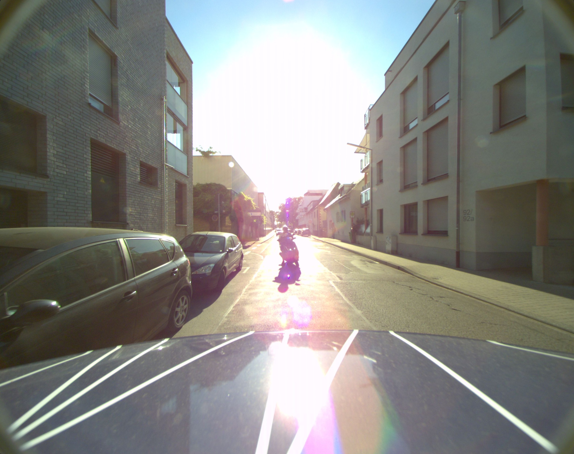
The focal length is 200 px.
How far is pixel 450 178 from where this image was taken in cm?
774

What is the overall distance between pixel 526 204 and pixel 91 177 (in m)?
13.6

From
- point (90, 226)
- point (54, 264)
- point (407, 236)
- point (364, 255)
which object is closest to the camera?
point (54, 264)

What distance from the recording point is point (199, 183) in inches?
816

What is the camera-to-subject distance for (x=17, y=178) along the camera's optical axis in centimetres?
403

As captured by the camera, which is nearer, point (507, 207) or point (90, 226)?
point (90, 226)

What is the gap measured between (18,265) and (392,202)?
43.1ft

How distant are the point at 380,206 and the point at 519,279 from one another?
738cm

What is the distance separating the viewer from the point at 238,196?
24.0m

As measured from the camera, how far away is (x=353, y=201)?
786 inches

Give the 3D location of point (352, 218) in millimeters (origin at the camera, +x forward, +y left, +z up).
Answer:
(19378, -6235, 988)

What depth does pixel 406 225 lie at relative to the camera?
10940 millimetres

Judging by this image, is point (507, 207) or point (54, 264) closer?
point (54, 264)

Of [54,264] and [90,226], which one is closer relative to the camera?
[54,264]

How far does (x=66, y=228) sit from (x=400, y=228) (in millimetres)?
12933

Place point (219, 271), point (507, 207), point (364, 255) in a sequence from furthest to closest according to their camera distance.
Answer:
point (364, 255) > point (507, 207) > point (219, 271)

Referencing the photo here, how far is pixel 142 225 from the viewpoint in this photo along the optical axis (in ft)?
23.7

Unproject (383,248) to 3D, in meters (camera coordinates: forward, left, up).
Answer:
(12.71, -6.02, -1.24)

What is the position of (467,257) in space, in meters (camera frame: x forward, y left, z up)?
(7.03, -6.27, -0.98)

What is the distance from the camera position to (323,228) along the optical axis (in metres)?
37.9

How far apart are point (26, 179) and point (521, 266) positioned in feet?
45.1

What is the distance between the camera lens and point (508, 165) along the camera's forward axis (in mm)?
5785

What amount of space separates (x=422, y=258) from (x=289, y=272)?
20.4ft
